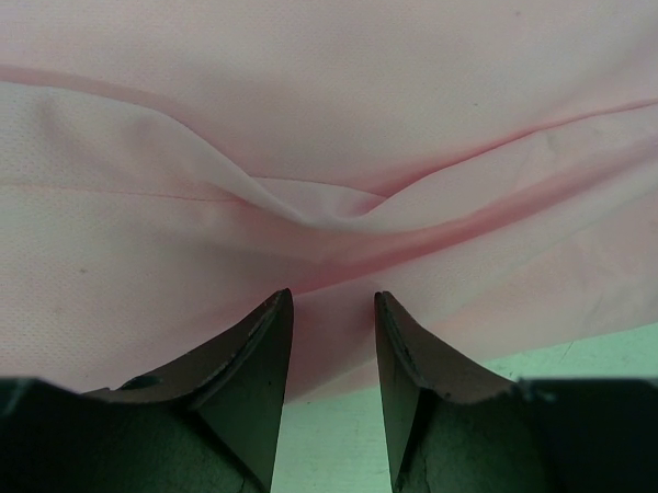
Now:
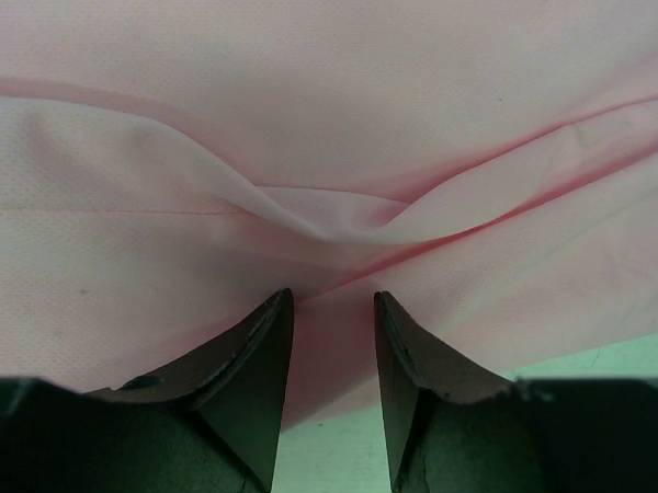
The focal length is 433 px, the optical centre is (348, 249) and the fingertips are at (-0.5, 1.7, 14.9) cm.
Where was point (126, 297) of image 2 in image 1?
[123, 277]
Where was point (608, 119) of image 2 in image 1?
[578, 128]
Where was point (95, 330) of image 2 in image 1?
[93, 307]
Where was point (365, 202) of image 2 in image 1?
[348, 194]
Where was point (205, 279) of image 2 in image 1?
[198, 261]
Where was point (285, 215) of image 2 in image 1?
[274, 201]
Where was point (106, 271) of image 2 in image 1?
[105, 251]
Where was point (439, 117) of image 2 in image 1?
[418, 119]
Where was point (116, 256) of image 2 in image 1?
[115, 235]
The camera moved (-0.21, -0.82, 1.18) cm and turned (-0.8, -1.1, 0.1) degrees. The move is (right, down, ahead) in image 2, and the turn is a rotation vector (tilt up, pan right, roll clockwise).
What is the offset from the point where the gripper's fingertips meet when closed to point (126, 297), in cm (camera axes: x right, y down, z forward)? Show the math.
Match in image 1: (123, 277)
Lens distortion: small
With the camera's turn undone = (123, 277) rotated by (0.8, 1.1, -0.1) degrees = (134, 271)
Disparity in y = 271 - 297 = -26 px
Pixels from centre = 271 - 249 = 22 px
Depth = (focal length * move down - pixels from centre * move ahead) / disparity = (433 * (-0.82) - 22 * 1.18) / (-26) = (-355.06 - 25.96) / (-26) = -381.02 / (-26) = 14.7 cm
Right of the camera = (x - centre x) * depth / focal length = (126 - 348) * 14.7 / 433 = -7.5 cm
Down from the camera = (y - centre y) * depth / focal length = (297 - 249) * 14.7 / 433 = 1.6 cm
From the fingertips = (right, down, depth) - fingertips = (-7.5, 1.6, 14.7) - (-0.5, 1.7, 14.9) = (-7.0, -0.1, -0.2) cm
If I closed now, would that point be between the fingertips? no
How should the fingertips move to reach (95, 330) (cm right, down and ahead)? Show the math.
Match in image 1: (93, 307)
Lens distortion: small
With the camera's turn undone = (93, 307) rotated by (0.8, 1.1, -0.1) degrees = (105, 301)
Disparity in y = 301 - 330 = -29 px
Pixels from centre = 301 - 249 = 52 px
Depth = (focal length * move down - pixels from centre * move ahead) / disparity = (433 * (-0.82) - 52 * 1.18) / (-29) = (-355.06 - 61.36) / (-29) = -416.42 / (-29) = 14.4 cm
Right of the camera = (x - centre x) * depth / focal length = (95 - 348) * 14.4 / 433 = -8.4 cm
Down from the camera = (y - centre y) * depth / focal length = (330 - 249) * 14.4 / 433 = 2.7 cm
From the fingertips = (right, down, depth) - fingertips = (-8.4, 2.7, 14.4) - (-0.5, 1.7, 14.9) = (-7.9, 1.0, -0.5) cm
If I closed now, would that point be between the fingertips? no
